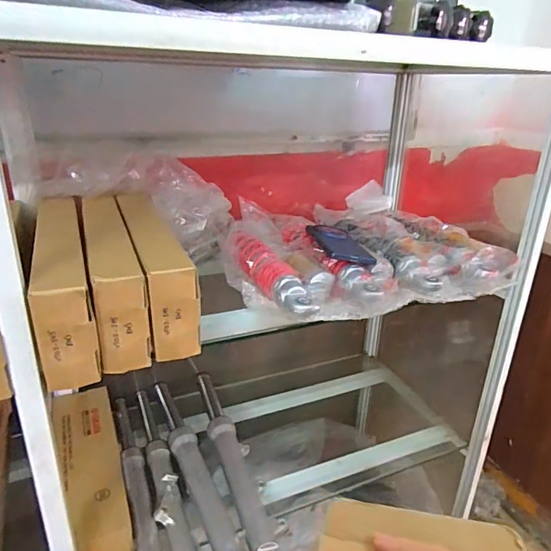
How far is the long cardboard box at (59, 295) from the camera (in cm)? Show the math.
Opposite edges: (43, 200), (75, 390)
Physical size ≈ 24.9 cm
Size in pixels = √((75 − 43)² + (390 − 200)²) = 193 px
Focal length ≈ 450 px
Distance = focal length × physical size ÷ size in pixels = 450 × 24.9 ÷ 193 = 58.1 cm
